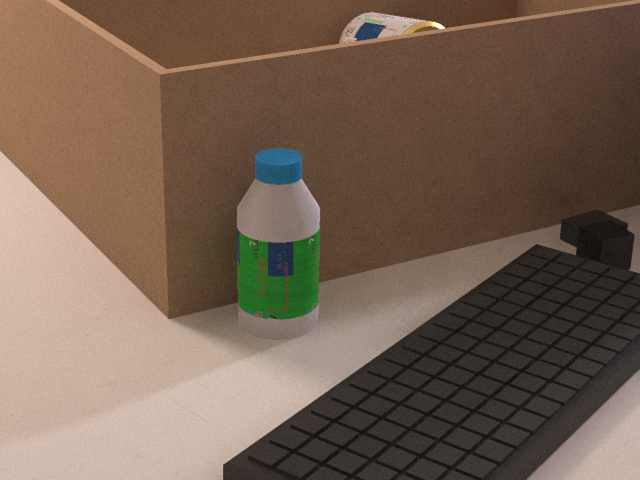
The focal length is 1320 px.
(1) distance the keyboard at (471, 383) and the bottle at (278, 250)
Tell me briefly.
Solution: My estimate is 149 millimetres.
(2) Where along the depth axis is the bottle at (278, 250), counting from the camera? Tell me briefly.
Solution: I'd estimate 831 millimetres.
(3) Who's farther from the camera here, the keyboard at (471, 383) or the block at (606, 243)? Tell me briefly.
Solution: The block.
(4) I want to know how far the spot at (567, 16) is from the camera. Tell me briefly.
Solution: 961 millimetres.
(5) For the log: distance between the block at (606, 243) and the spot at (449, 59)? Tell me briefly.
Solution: Somewhere around 173 millimetres.
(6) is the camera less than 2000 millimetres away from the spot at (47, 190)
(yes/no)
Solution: yes
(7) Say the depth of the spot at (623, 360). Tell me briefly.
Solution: About 811 millimetres from the camera.
